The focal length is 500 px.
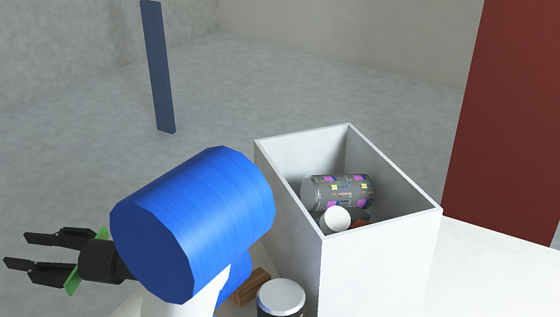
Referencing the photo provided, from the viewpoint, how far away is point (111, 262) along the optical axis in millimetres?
723

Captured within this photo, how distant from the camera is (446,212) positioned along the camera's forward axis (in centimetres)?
201.9

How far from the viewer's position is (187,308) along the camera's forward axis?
19.06 inches

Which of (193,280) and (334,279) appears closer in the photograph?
(193,280)

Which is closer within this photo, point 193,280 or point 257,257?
point 193,280

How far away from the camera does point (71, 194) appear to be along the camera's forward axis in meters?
2.70

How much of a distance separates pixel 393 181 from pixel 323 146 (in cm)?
17.8

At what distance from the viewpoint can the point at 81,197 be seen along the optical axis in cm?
267.3

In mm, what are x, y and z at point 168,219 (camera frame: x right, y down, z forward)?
(-87, 47, 388)

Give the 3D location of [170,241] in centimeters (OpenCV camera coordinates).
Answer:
(-8.5, 6.4, 39.0)

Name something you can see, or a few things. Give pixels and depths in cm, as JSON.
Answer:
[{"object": "cylinder", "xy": [335, 220], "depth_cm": 79.0}, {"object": "can", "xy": [337, 191], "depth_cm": 86.9}, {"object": "block", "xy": [249, 287], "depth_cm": 86.9}]

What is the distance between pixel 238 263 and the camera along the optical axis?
71.1cm

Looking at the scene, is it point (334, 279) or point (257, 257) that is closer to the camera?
point (334, 279)

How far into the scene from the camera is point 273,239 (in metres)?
0.93

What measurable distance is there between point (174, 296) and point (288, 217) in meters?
0.41

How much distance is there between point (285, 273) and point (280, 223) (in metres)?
0.10

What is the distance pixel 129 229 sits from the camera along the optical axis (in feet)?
1.38

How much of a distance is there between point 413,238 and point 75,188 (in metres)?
2.38
